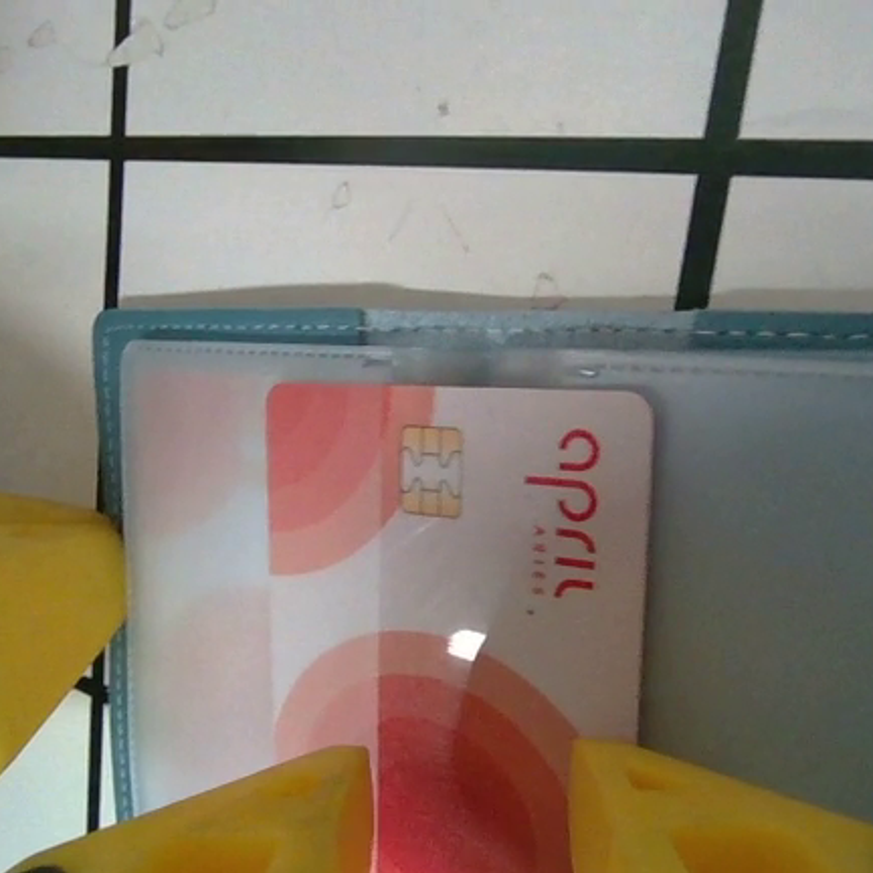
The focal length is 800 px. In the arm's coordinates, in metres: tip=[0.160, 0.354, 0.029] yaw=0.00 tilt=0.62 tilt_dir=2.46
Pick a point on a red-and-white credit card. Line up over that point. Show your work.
Red-and-white credit card: at (461, 629)
Spot straight below the gripper: (498, 762)
Offset right in the picture: about -0.004 m
Offset up in the picture: about 0.017 m
Picture right, in the arm's axes = (cos(yaw), sin(yaw)) = (cos(0.00), sin(0.00)) = (1.000, 0.000)
Picture up, in the arm's axes = (-sin(yaw), cos(yaw)) = (0.000, 1.000)
Move = offset right * picture right + offset up * picture up = -0.004 * (1.000, 0.000) + 0.017 * (0.000, 1.000) = (-0.004, 0.017) m
Goal = tip + move = (0.160, 0.354) + (-0.004, 0.017) = (0.156, 0.371) m
Distance to move = sqrt((-0.004)^2 + 0.017^2) = 0.017 m
Already lined up (within 0.02 m)? 0.017 < 0.02, so yes
